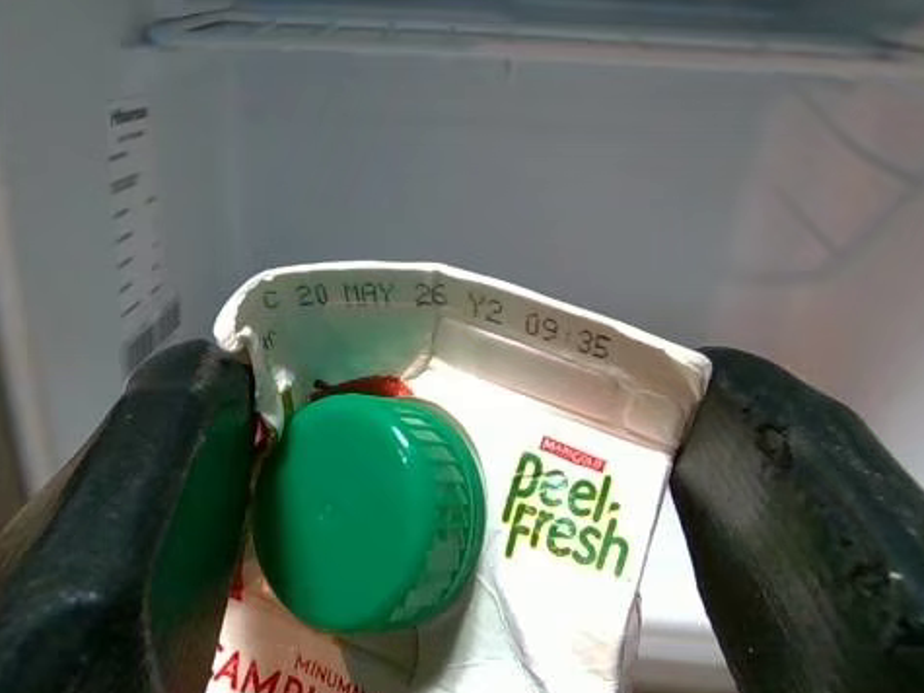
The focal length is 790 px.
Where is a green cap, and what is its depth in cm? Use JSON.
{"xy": [368, 501], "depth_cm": 8.4}
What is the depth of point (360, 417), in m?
0.086
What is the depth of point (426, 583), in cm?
8.3
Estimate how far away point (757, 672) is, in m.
0.075
